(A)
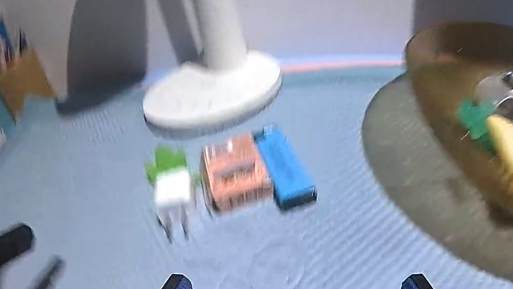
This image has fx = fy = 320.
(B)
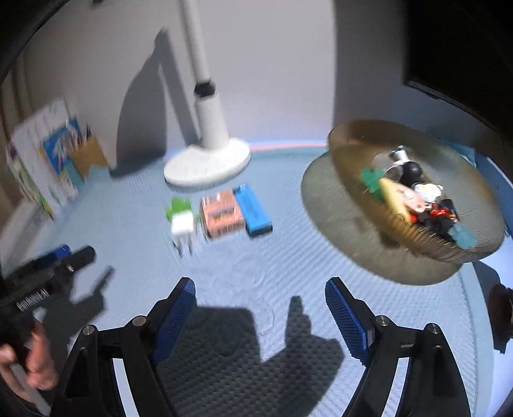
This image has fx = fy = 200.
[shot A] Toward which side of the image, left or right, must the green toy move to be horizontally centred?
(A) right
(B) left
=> A
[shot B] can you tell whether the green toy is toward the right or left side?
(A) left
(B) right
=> A
